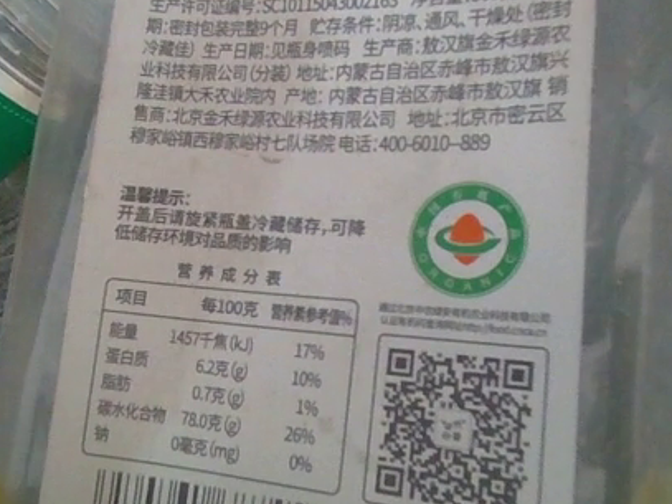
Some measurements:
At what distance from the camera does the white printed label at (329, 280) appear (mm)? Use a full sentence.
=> In this image, the depth of the white printed label at (329, 280) is roughly 74 mm.
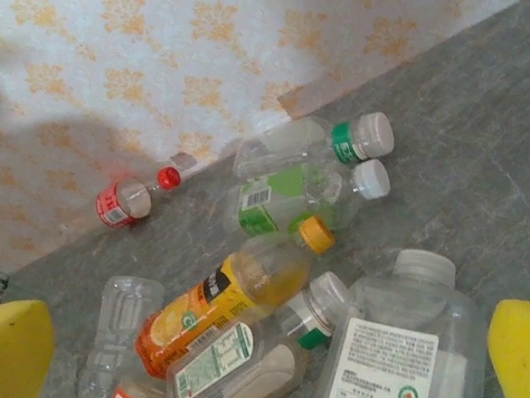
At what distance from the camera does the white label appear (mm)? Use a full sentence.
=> In this image, the depth of the white label is roughly 257 mm.
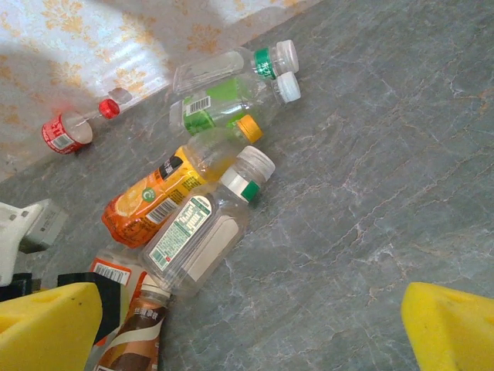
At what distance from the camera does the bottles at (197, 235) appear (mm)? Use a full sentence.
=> In this image, the depth of the bottles at (197, 235) is roughly 279 mm.
